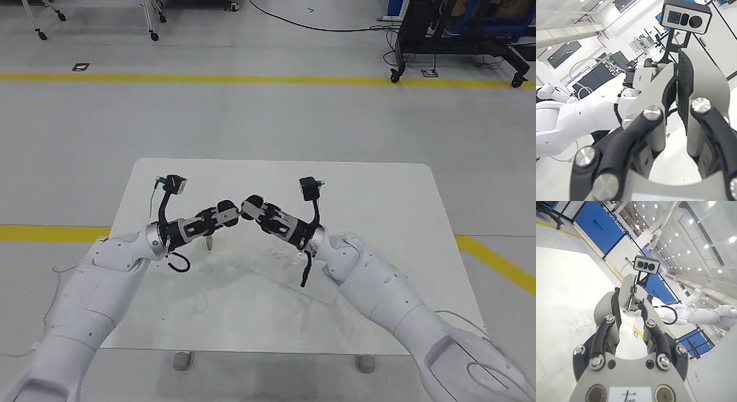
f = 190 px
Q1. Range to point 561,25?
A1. 19.2 feet

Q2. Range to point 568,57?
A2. 19.7 feet

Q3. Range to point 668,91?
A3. 0.3 feet

